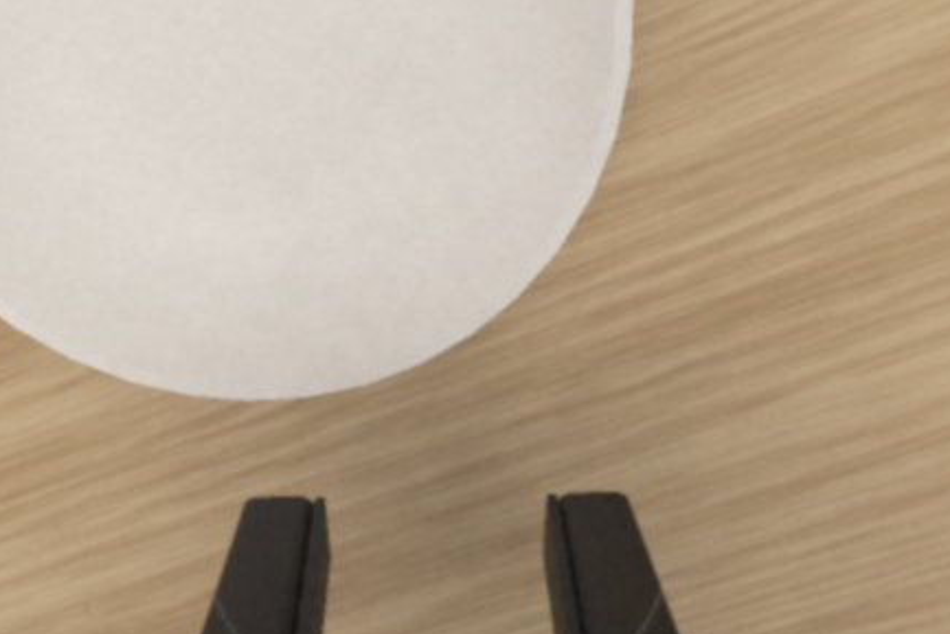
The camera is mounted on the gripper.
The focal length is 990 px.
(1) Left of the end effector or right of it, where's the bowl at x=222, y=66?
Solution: left
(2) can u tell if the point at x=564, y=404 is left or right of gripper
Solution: right
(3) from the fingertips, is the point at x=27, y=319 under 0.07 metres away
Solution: no
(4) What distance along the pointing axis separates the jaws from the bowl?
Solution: approx. 0.094 metres
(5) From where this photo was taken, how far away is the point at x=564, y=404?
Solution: approx. 0.241 metres
